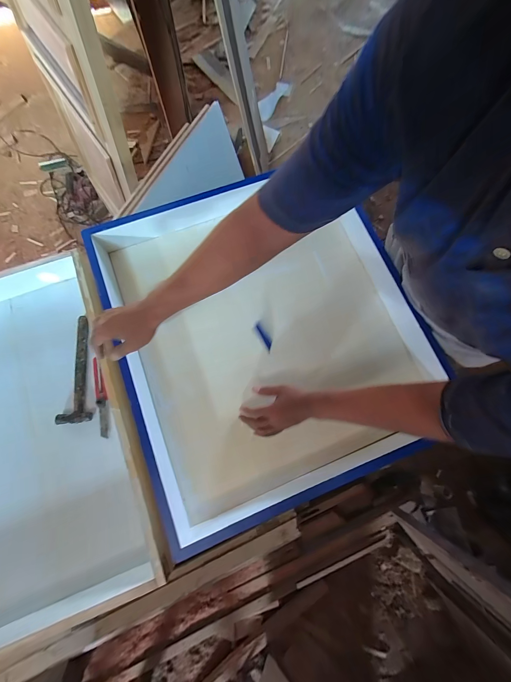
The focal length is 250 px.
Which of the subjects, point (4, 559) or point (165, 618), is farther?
point (165, 618)

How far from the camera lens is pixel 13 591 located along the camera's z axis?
1.804 feet

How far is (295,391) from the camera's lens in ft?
1.854

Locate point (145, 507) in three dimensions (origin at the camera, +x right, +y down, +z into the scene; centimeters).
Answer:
(-22.2, 33.7, 51.1)

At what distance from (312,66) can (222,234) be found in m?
2.585

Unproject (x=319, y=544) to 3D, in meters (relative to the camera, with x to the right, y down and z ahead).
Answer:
(0.294, 0.931, 1.162)

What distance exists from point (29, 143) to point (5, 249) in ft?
2.687

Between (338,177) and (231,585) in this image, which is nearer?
(338,177)

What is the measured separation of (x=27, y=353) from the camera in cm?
70.0

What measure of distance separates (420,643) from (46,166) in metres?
3.455

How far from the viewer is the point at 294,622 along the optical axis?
111.8 cm

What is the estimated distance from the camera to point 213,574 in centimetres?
104.1

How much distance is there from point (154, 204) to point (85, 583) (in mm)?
1196

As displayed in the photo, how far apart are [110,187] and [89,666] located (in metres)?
2.060

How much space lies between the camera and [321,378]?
0.636 meters

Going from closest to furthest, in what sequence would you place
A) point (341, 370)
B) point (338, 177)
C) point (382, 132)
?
1. point (382, 132)
2. point (338, 177)
3. point (341, 370)

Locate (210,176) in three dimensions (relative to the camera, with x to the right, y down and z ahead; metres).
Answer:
(-0.195, -0.720, 1.109)

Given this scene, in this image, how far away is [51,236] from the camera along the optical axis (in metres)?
1.648

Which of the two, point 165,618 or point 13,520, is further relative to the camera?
point 165,618

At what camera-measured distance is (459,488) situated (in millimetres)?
1320

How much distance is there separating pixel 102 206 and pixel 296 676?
267.1cm

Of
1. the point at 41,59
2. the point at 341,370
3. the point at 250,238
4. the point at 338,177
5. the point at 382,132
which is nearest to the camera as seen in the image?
the point at 382,132

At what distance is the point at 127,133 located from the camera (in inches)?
71.58
